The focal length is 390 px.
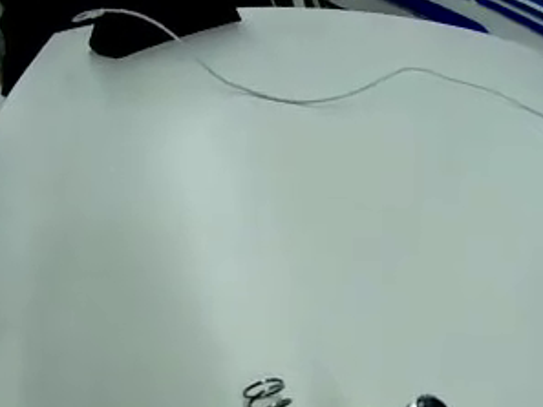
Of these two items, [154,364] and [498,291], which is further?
[498,291]

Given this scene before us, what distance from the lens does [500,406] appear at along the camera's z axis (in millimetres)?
129

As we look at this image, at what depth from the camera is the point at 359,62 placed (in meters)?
0.43

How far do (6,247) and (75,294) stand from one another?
0.07 metres

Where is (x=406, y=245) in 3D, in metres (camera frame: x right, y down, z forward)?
(0.074, 0.022, 0.200)

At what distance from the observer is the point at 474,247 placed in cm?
20.4

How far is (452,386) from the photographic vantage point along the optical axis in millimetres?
138

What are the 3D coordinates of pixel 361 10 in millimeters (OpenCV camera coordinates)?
(953, -2145, 3762)

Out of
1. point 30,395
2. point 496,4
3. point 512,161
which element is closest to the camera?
point 30,395

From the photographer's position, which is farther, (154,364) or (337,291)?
(337,291)

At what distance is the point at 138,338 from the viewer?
0.15 metres

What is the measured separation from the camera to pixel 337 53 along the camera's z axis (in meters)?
0.45

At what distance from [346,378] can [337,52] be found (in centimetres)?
41.2

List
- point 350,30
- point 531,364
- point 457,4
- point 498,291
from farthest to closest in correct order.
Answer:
point 457,4 > point 350,30 > point 498,291 > point 531,364

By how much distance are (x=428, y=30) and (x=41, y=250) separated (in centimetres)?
74.0

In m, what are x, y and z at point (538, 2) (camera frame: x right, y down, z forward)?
(1.607, -1.317, 1.715)

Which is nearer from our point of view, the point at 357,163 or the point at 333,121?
the point at 357,163

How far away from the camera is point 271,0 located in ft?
6.85

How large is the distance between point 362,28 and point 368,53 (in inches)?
6.13

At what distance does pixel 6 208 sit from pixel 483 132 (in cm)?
39.6

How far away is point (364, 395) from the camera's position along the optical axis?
0.14 meters

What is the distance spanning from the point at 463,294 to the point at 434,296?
0.71 inches

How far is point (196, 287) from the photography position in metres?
0.17
